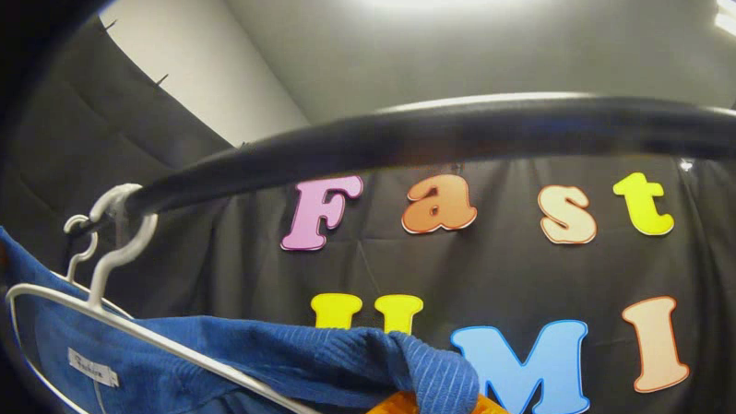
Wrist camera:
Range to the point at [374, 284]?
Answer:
31.5 inches.
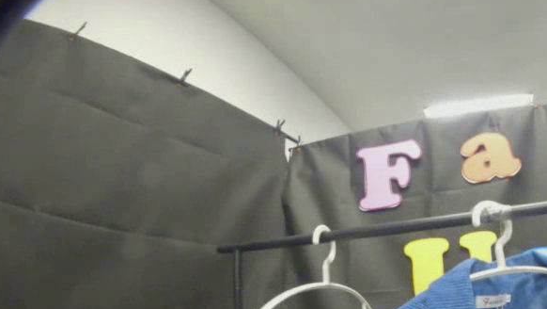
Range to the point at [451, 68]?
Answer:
97.1 inches.
